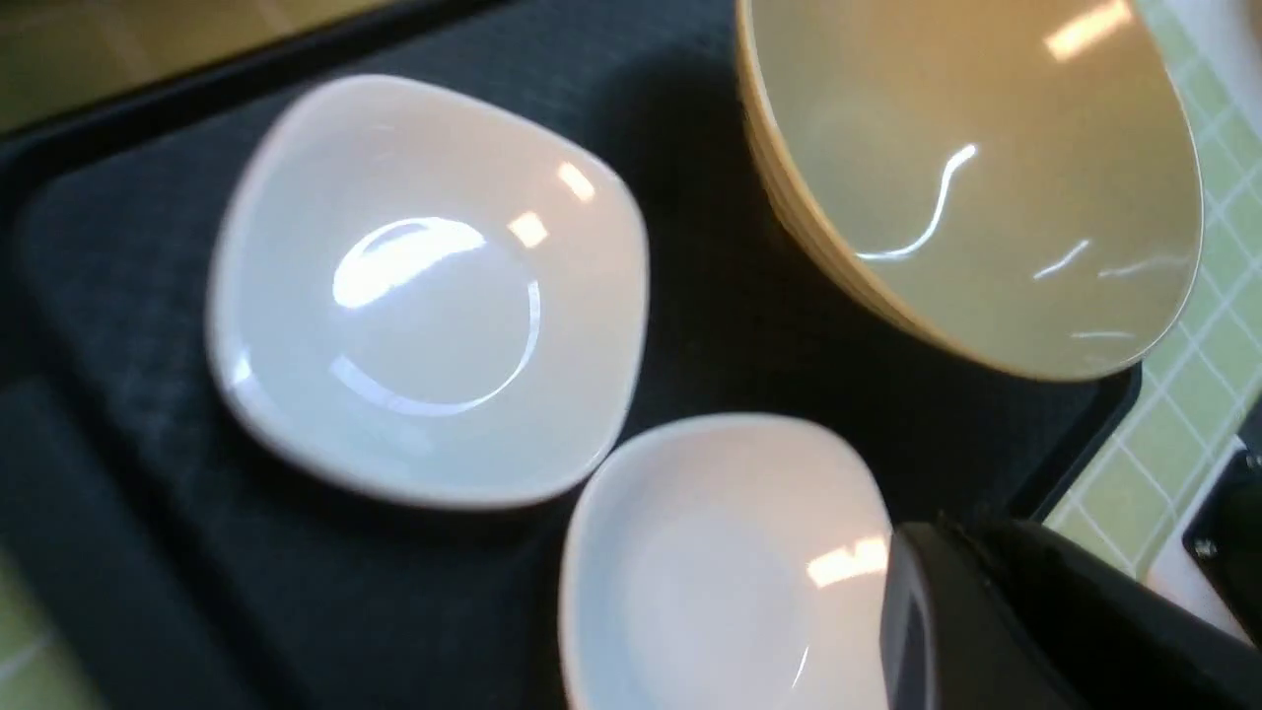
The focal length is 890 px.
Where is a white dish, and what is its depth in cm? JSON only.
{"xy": [427, 307], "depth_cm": 28.6}
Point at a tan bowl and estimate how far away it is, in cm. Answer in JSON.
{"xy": [974, 136], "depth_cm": 41.3}
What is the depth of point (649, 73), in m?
0.371
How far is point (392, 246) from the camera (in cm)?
28.7
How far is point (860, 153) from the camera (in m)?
0.408
